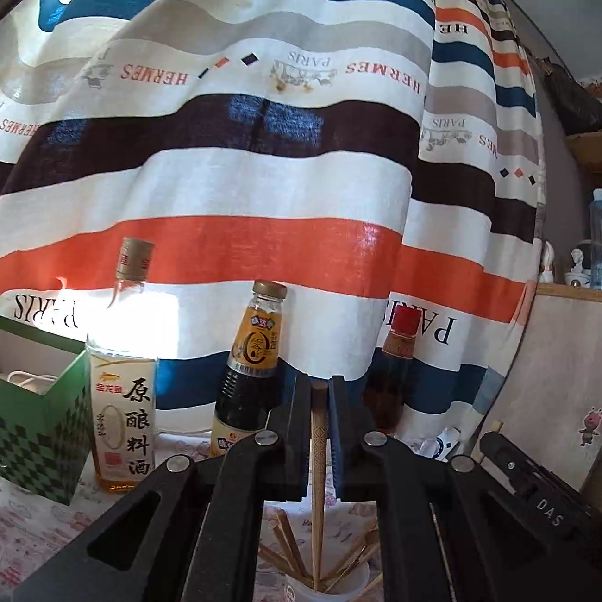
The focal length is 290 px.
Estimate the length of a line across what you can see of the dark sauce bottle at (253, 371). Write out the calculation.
Actual size ≈ 5.3 cm
Edges: (227, 364), (278, 379)
Size in the image = sqrt((278 - 227)^2 + (379 - 364)^2) = 53 px
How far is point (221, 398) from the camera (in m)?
0.27
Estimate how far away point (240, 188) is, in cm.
24.8
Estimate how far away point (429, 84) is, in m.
0.32
